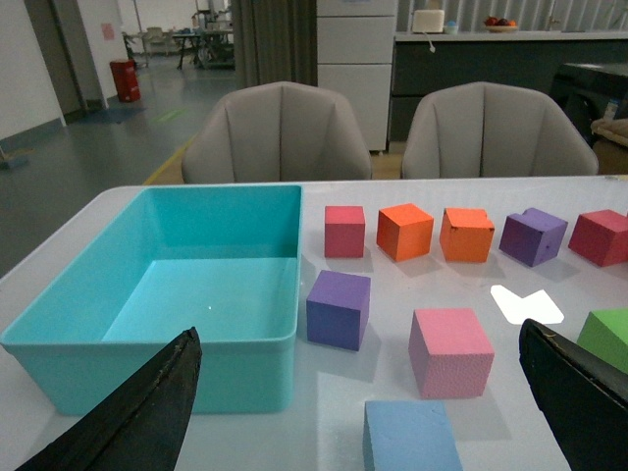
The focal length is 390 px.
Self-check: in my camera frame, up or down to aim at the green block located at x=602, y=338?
down
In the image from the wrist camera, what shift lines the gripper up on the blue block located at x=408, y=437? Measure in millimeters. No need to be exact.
58 mm right, 188 mm down
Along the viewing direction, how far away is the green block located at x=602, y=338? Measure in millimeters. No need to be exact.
around 372 mm
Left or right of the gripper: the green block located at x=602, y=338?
right
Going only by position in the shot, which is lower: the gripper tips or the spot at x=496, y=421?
the spot at x=496, y=421
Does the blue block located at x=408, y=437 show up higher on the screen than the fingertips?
no
